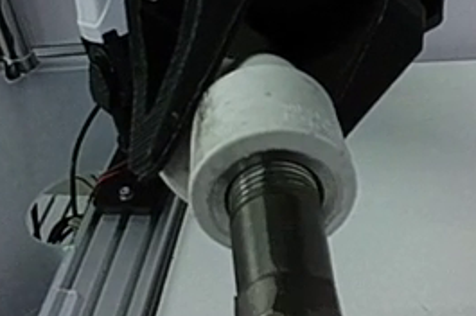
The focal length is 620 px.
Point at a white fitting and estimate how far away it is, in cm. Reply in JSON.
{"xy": [266, 106], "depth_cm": 13.3}
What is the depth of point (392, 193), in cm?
56.2
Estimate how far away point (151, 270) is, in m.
0.497
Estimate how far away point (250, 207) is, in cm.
12.1
